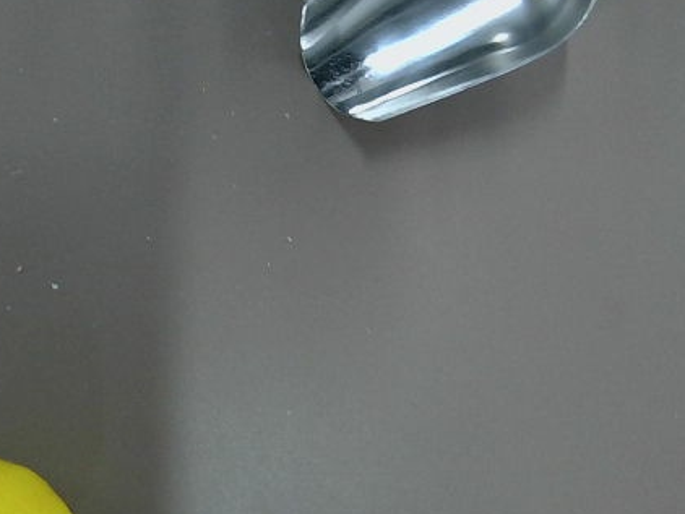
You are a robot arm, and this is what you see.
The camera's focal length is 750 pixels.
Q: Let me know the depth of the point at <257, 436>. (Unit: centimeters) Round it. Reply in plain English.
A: Along the camera's viewing axis, the point at <257, 436> is 38 cm out.
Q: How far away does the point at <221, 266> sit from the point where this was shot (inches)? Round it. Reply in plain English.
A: From where the picture was taken, the point at <221, 266> is about 15 in away.
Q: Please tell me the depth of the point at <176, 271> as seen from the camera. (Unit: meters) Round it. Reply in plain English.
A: The point at <176, 271> has a depth from the camera of 0.37 m.
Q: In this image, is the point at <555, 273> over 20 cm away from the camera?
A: Yes.
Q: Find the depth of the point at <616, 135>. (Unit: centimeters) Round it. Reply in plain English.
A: In this image, the depth of the point at <616, 135> is roughly 39 cm.
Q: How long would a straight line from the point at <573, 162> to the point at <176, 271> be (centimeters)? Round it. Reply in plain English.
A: The segment joining the point at <573, 162> and the point at <176, 271> has a length of 21 cm.
